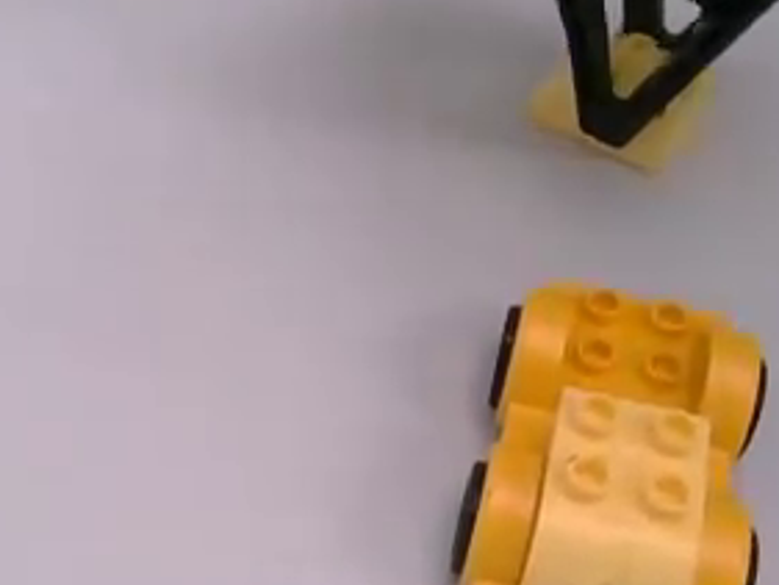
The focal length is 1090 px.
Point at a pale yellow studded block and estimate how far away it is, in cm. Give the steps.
Location: (614, 503)
Edge pixels: (539, 510), (701, 548)
Size in pixels = √((701 − 539)² + (548 − 510)²) = 166 px
Physical size ≈ 3.2 cm
Depth = focal length × physical size ÷ size in pixels = 1090 × 3.2 ÷ 166 = 21.0 cm
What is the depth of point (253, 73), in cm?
36.4
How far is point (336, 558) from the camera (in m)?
0.26
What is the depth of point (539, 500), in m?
0.23
